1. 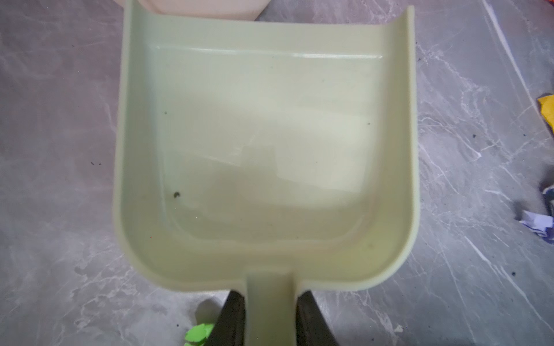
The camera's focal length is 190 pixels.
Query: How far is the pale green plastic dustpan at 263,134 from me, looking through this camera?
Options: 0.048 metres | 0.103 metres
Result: 0.103 metres
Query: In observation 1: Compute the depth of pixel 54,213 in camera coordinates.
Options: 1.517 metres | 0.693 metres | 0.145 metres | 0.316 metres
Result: 0.145 metres
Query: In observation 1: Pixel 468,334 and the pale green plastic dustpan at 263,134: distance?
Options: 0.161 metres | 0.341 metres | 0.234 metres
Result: 0.234 metres
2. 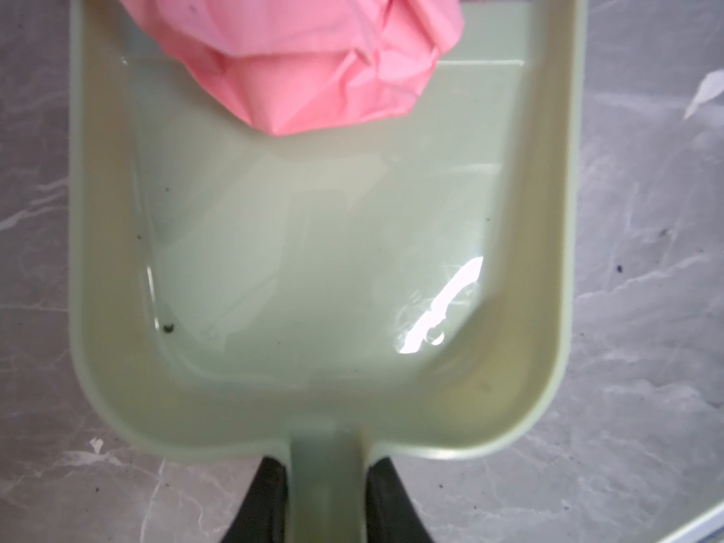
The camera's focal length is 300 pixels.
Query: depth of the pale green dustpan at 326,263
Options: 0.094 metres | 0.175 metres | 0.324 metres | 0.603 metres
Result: 0.094 metres
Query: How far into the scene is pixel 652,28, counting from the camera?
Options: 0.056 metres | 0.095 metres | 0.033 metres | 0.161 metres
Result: 0.095 metres
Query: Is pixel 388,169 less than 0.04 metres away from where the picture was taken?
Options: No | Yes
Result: No
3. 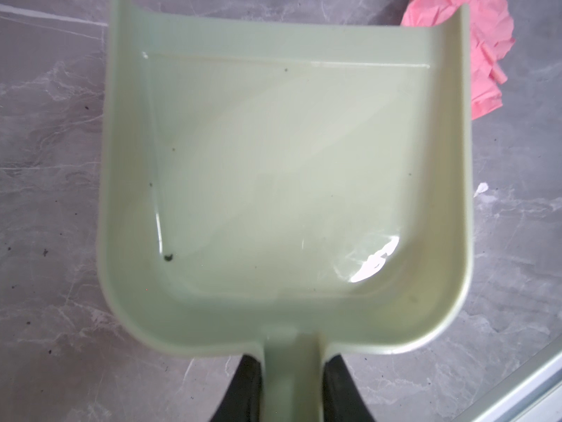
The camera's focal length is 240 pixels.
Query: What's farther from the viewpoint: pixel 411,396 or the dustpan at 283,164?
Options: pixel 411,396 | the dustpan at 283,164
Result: pixel 411,396
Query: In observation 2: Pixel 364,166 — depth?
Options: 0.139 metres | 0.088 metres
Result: 0.088 metres
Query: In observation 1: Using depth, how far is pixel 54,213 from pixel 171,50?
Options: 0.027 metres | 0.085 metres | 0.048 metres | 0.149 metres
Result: 0.149 metres
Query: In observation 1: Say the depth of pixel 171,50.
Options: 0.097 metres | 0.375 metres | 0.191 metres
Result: 0.097 metres
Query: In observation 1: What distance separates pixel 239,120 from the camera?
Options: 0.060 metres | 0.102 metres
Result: 0.102 metres
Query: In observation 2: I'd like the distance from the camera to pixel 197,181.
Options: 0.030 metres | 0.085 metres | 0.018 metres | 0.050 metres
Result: 0.085 metres
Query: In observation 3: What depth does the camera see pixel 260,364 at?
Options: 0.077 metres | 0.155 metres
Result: 0.077 metres
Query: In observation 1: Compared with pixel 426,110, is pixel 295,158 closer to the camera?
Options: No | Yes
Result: Yes
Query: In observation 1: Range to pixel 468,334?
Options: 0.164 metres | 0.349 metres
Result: 0.164 metres
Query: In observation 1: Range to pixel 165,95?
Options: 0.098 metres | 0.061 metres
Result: 0.098 metres
